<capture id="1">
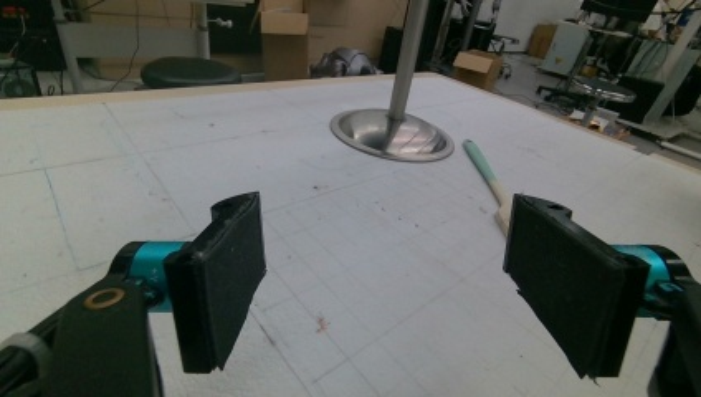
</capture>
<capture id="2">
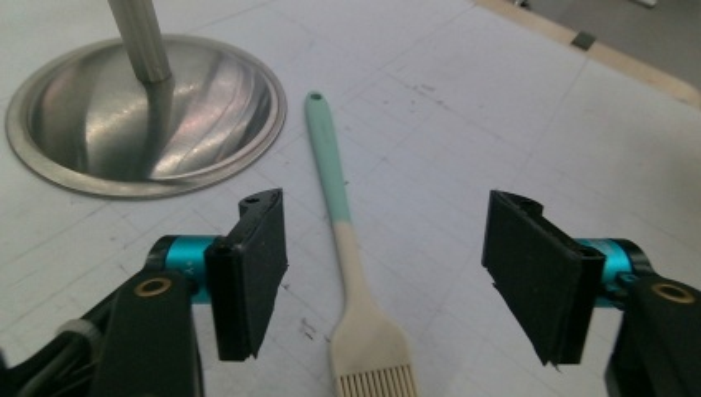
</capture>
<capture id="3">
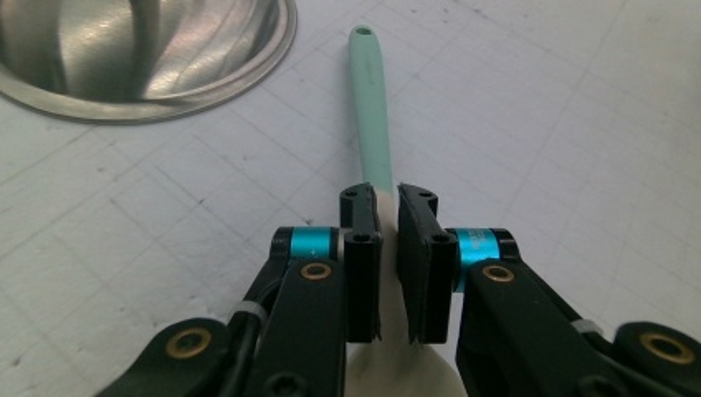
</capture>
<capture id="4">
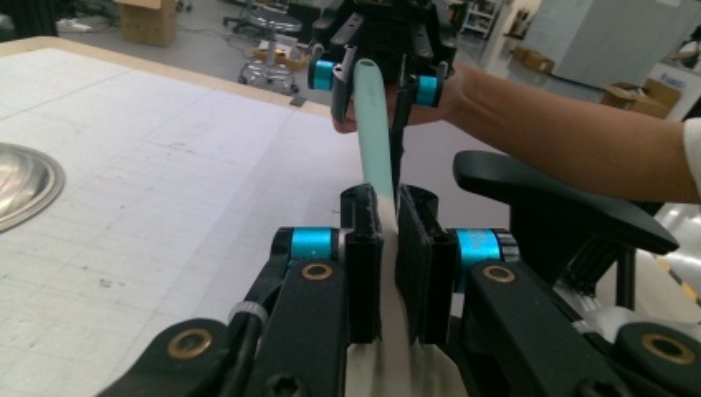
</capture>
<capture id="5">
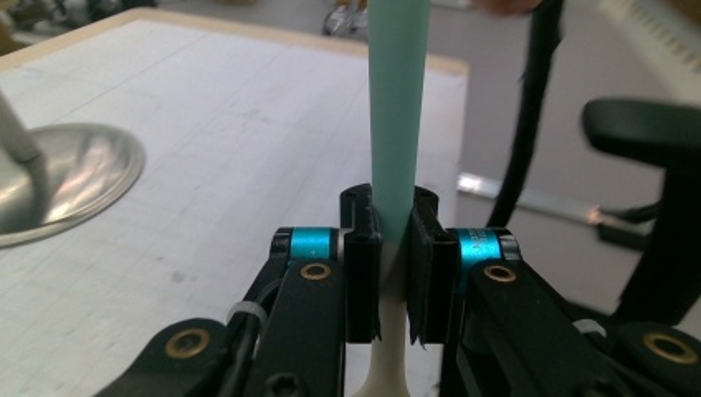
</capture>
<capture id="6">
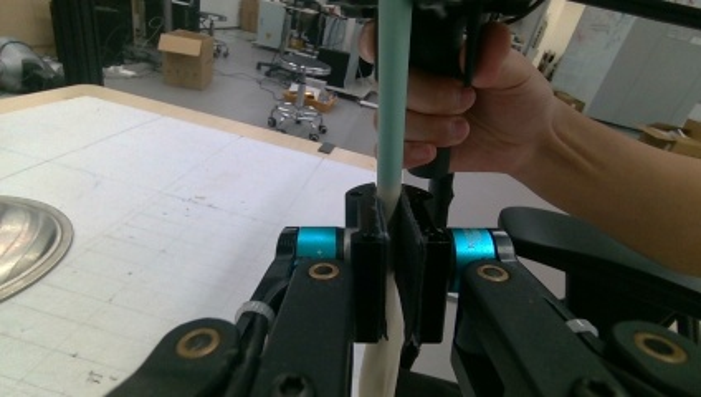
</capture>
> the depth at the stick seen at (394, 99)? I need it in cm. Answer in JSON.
{"value_cm": 8.6}
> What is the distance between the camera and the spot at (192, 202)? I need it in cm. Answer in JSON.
{"value_cm": 35.7}
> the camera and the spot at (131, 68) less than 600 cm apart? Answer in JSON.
{"value": true}
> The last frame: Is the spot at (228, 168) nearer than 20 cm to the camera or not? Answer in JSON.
{"value": false}
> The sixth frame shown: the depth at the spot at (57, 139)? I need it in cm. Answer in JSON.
{"value_cm": 41.1}
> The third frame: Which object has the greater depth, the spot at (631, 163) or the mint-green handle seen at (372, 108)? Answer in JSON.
{"value": "spot at (631, 163)"}
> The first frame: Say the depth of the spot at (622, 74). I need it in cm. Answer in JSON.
{"value_cm": 307.2}
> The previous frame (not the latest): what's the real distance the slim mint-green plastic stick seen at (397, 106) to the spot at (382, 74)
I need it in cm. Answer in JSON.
{"value_cm": 0.7}
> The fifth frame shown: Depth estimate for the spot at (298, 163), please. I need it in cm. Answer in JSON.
{"value_cm": 30.9}
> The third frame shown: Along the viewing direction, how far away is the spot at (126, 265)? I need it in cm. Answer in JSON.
{"value_cm": 11.7}
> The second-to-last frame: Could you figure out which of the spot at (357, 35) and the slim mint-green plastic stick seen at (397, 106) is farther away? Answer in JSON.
{"value": "spot at (357, 35)"}
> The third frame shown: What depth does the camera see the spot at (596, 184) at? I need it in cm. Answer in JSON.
{"value_cm": 16.3}
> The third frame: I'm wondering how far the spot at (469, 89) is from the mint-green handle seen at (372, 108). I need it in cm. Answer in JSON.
{"value_cm": 6.4}
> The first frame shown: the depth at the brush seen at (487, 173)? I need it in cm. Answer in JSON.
{"value_cm": 36.9}
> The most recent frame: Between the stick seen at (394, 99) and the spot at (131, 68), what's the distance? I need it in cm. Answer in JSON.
{"value_cm": 343.8}
